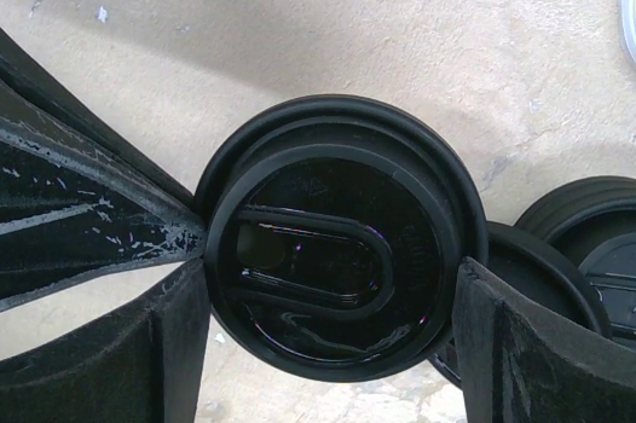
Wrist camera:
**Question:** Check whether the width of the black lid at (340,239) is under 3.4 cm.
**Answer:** no

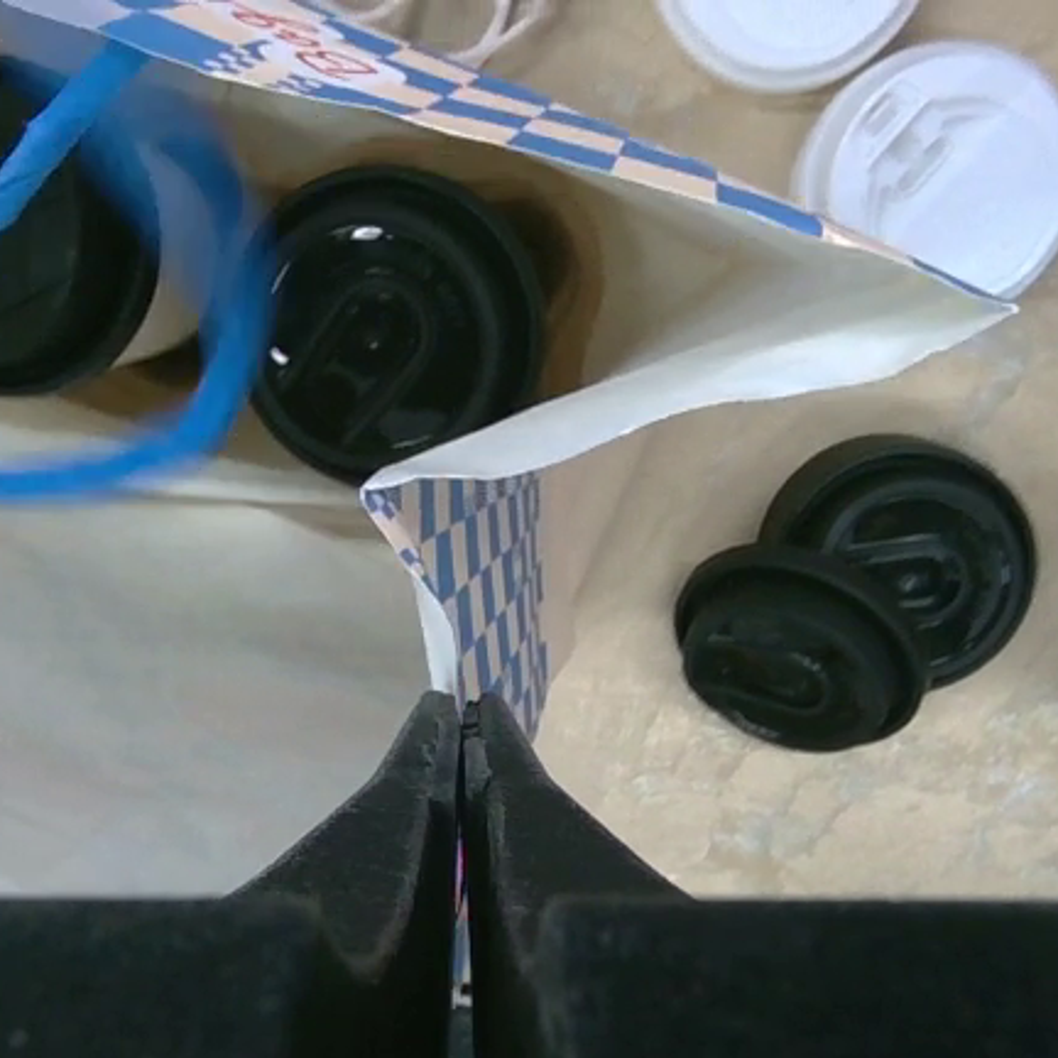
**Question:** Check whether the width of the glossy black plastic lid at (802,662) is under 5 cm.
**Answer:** no

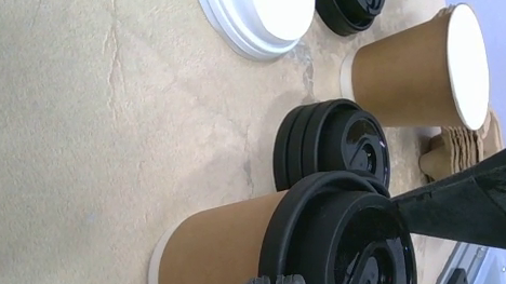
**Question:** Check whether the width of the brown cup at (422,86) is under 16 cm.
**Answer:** yes

